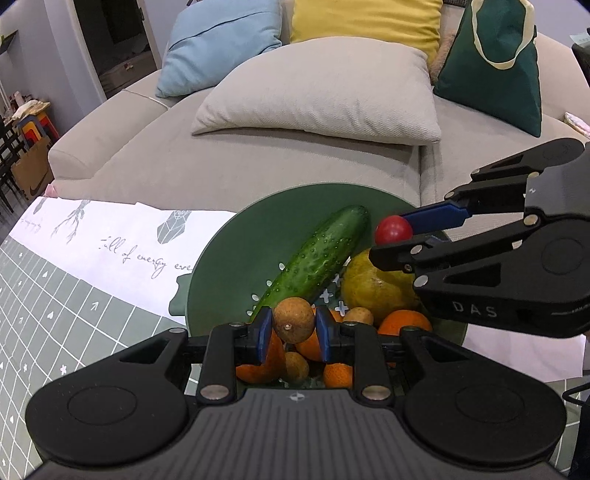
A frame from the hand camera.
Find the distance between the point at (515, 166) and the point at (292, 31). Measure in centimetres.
78.9 cm.

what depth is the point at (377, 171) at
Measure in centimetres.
37.6 cm.

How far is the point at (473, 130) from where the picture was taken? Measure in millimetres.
404 mm.

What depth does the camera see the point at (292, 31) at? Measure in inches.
24.7 in.

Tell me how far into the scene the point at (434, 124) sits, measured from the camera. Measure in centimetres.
32.8 cm.

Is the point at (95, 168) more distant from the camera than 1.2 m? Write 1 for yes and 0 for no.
0

